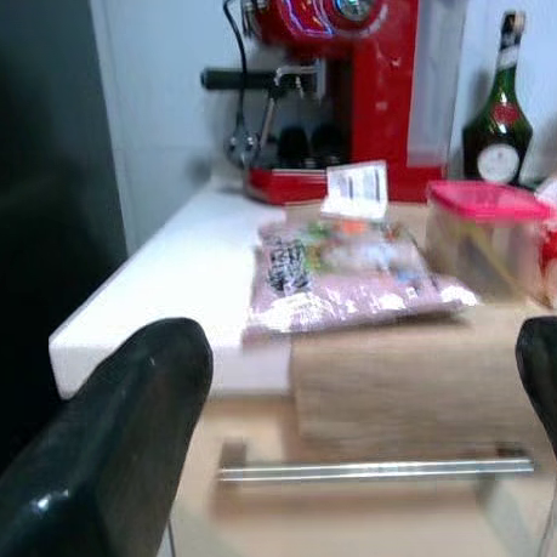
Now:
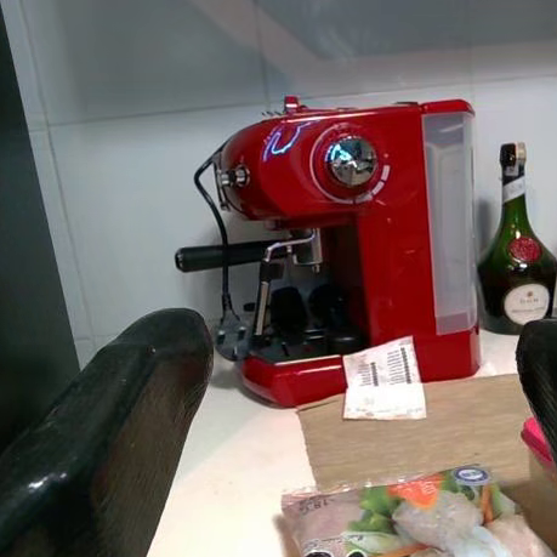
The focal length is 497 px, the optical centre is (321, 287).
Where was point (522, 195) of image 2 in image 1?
[514, 66]
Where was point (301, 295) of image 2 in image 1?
[306, 136]
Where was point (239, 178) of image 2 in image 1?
[260, 5]
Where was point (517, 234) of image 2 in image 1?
[503, 100]
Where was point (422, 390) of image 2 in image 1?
[386, 204]
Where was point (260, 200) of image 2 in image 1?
[276, 25]
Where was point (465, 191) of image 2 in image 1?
[452, 42]
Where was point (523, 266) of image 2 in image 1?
[502, 130]
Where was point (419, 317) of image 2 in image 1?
[393, 148]
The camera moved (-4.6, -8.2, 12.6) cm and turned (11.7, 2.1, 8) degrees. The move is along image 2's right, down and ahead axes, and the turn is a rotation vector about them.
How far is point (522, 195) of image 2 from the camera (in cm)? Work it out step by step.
In image 1: (514, 66)
Lens distortion: small
Corrected for the turn = (514, 66) rotated by (-11.7, -2.1, -8) degrees = (458, 160)
Parallax in x = 458 - 522 = -64 px
Pixels from centre = 458 - 321 = 137 px
Depth = (focal length * move right - pixels from centre * move ahead) / parallax = (497 * (-4.6) - 137 * 12.6) / (-64) = (-2286.2 - 1726.2) / (-64) = -4012.4 / (-64) = 62.7 cm
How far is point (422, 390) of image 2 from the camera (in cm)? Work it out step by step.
In image 1: (386, 204)
Lens distortion: small
Corrected for the turn = (386, 204) rotated by (-11.7, -2.1, -8) degrees = (362, 299)
Parallax in y = 299 - 390 = -91 px
Pixels from centre = 299 - 287 = 12 px
Depth = (focal length * move down - pixels from centre * move ahead) / parallax = (497 * (-8.2) - 12 * 12.6) / (-91) = (-4075.4 - 151.2) / (-91) = -4226.6 / (-91) = 46.4 cm
